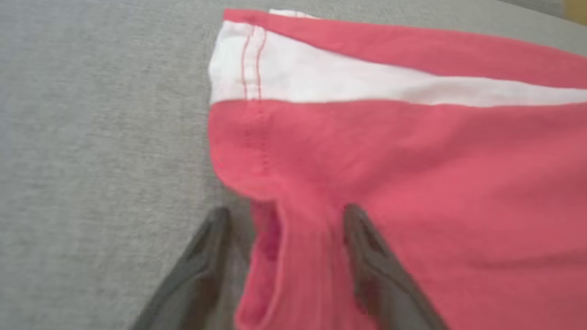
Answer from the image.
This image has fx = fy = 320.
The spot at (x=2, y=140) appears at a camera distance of 0.101 m.
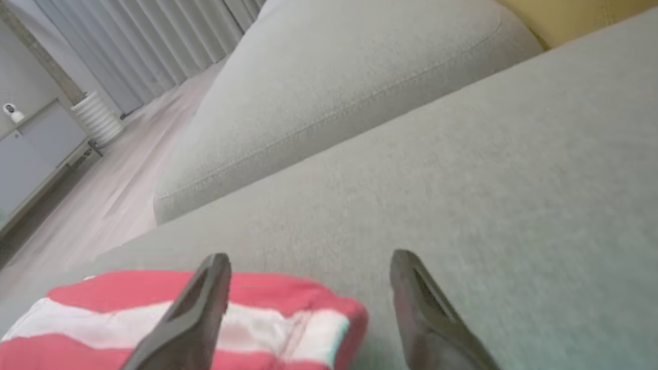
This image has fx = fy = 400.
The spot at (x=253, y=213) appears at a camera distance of 0.284 m.
